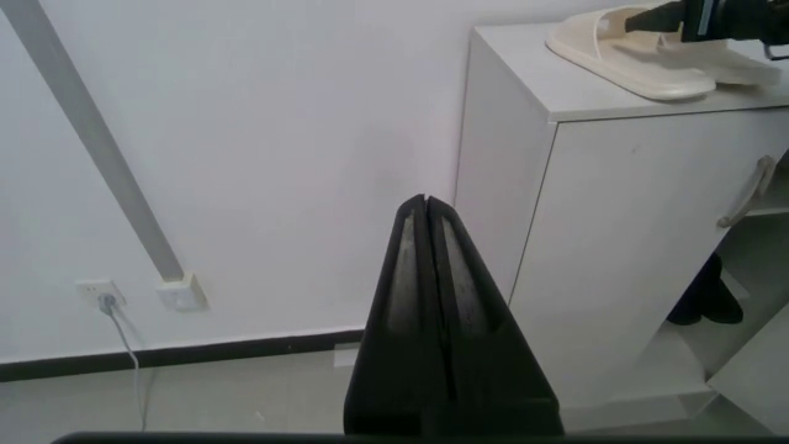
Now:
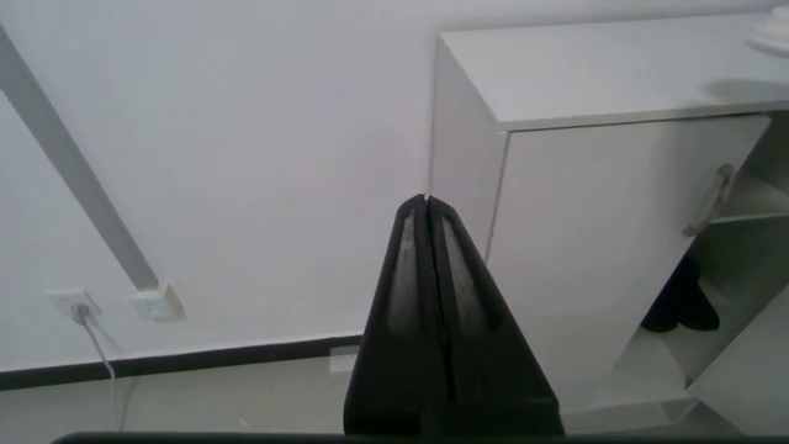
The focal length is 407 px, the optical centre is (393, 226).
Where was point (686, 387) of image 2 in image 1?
[705, 381]
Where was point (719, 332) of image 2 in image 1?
[742, 325]
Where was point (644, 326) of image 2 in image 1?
[670, 319]
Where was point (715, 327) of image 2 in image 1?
[739, 320]
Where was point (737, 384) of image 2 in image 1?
[759, 377]
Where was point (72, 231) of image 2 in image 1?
[102, 222]
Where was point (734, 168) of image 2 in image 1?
[773, 160]
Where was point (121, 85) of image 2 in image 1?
[158, 77]
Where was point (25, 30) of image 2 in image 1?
[69, 23]
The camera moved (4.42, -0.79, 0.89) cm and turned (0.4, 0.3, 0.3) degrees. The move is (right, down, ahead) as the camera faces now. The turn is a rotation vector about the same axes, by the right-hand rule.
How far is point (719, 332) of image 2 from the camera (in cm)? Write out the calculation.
In image 1: (742, 325)
Lens distortion: small
With the camera's turn undone = (742, 325) rotated by (-0.4, -0.3, -0.3) degrees = (739, 326)
Disparity in x = 739 − 719 = 20 px
Pixels from centre = 739 − 393 = 346 px
Depth = (focal length × move right − pixels from centre × move ahead) / disparity = (407 × 4.42 − 346 × 0.89) / 20 = (1798.94 − 307.94) / 20 = 1491 / 20 = 74.5 cm
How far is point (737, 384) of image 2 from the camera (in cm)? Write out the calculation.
In image 1: (759, 377)
Lens distortion: small
With the camera's turn undone = (759, 377) rotated by (-0.4, -0.3, -0.3) degrees = (757, 378)
Disparity in x = 757 − 737 = 20 px
Pixels from centre = 757 − 393 = 364 px
Depth = (focal length × move right − pixels from centre × move ahead) / disparity = (407 × 4.42 − 364 × 0.89) / 20 = (1798.94 − 323.96) / 20 = 1474.98 / 20 = 73.7 cm
